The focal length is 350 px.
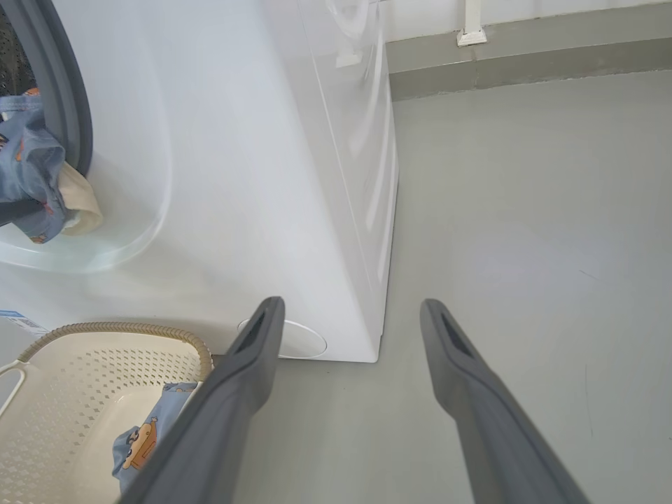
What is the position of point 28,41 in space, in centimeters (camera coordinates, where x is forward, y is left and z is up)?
(19.2, 18.1, 12.4)

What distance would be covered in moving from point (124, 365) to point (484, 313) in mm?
503

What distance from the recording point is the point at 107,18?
6.98 inches

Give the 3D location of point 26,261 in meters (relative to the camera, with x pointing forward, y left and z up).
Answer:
(0.380, 0.351, -0.011)

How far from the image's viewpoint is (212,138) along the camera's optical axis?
204 millimetres

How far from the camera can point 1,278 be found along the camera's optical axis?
0.42 metres

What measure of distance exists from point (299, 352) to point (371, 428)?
0.12 meters

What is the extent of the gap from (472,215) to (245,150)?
458 mm

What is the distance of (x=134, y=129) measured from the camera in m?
0.23

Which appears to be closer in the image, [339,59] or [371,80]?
[339,59]

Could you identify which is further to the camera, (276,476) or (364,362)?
(364,362)

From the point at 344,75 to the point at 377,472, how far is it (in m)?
0.39

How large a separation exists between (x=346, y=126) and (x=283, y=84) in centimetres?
11.2

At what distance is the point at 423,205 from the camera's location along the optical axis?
61.2cm

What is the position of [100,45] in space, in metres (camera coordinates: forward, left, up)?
(0.191, 0.135, 0.118)

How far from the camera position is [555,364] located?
38.8 cm

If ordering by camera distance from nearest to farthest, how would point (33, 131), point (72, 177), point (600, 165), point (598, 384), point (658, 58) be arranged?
point (33, 131) → point (72, 177) → point (598, 384) → point (600, 165) → point (658, 58)

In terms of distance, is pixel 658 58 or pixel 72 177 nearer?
pixel 72 177

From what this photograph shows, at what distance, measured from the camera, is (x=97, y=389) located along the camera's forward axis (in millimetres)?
498

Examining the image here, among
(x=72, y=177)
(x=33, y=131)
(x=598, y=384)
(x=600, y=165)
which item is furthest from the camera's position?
(x=600, y=165)

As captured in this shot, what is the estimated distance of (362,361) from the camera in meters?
0.43

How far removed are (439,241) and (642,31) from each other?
697mm

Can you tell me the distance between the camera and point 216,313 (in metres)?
0.39
